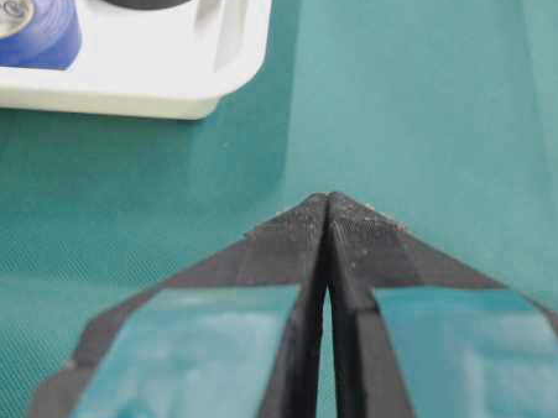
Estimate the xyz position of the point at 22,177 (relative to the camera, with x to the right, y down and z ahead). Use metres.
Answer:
(-0.105, -0.013, 0.326)

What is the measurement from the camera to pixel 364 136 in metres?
0.35

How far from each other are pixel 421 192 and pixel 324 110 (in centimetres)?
6.1

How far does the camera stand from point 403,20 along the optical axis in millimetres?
394

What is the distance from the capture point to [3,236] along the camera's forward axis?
0.31m

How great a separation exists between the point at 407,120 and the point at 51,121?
0.16 metres

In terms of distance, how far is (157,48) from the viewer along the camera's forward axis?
0.37m

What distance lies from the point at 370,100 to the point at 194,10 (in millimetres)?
101

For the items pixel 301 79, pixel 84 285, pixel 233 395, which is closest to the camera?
pixel 233 395

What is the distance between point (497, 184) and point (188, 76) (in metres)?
0.15

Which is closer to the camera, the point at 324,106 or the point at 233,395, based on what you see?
the point at 233,395

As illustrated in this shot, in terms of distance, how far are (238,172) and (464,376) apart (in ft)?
0.86

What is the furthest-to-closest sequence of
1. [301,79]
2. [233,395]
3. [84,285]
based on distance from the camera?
1. [301,79]
2. [84,285]
3. [233,395]

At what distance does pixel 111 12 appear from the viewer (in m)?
0.39

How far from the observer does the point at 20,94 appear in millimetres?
321

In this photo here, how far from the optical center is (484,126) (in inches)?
13.77

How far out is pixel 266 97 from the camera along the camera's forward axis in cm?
35.9

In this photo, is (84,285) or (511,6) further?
(511,6)

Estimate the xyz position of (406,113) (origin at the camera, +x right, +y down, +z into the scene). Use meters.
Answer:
(0.058, -0.044, 0.355)

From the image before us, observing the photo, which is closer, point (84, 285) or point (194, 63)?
point (84, 285)

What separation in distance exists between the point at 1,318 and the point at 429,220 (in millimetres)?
167

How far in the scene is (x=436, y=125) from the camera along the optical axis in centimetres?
35.0

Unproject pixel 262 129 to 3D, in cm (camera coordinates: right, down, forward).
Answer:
(-0.7, -3.5, 34.7)
